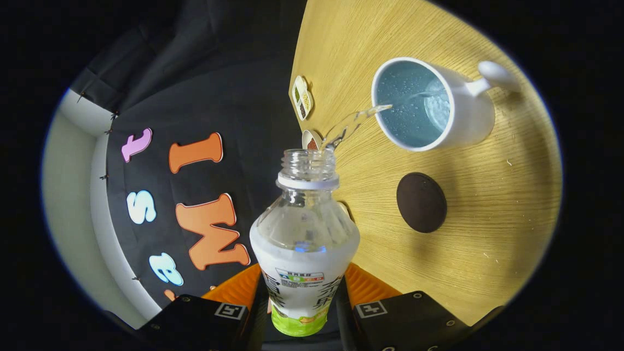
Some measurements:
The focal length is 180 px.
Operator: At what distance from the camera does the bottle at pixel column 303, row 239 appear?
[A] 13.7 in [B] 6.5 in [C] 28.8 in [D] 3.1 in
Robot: D
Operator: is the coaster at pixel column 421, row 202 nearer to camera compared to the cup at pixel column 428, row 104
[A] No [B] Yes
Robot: A
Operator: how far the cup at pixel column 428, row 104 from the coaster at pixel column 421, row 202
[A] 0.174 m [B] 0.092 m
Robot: A
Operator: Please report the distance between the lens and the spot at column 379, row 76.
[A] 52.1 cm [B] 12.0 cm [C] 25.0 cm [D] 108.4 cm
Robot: B
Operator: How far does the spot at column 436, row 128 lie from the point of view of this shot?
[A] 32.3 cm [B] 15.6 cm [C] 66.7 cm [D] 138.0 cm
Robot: B
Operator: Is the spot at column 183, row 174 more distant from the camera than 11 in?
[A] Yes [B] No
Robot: A
